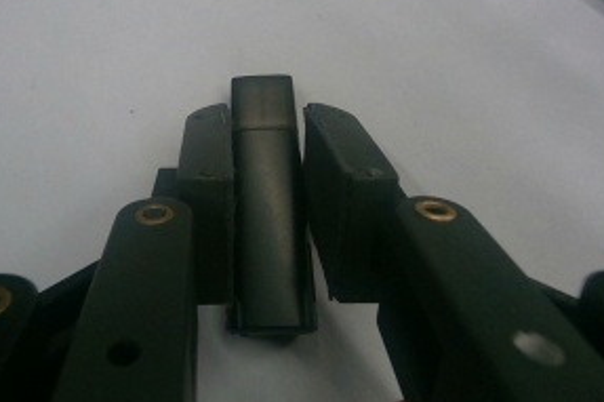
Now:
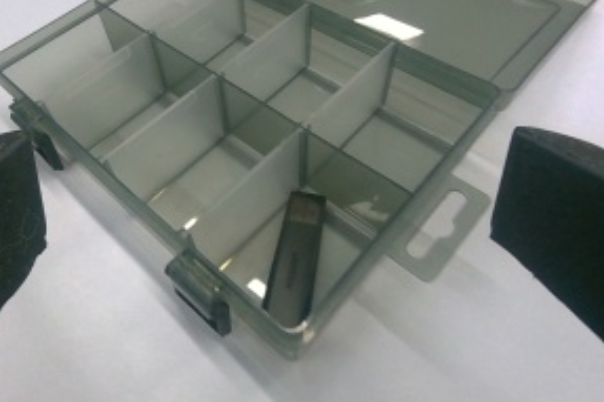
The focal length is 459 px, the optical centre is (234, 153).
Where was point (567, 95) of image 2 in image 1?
out of view
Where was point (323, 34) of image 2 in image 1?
out of view
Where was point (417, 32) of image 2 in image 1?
out of view
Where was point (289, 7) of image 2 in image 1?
out of view
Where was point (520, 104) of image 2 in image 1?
out of view
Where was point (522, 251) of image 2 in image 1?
on the gripper
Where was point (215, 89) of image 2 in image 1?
out of view
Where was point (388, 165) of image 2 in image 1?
out of view
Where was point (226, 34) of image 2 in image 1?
out of view
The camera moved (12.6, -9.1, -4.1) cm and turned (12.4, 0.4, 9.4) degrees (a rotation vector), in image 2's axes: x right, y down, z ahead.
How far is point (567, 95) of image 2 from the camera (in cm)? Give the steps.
Match in image 1: out of view, so can't triangulate
Depth ≈ 22.7 cm
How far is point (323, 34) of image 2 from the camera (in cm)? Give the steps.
Match in image 1: out of view, so can't triangulate
Depth ≈ 23.3 cm
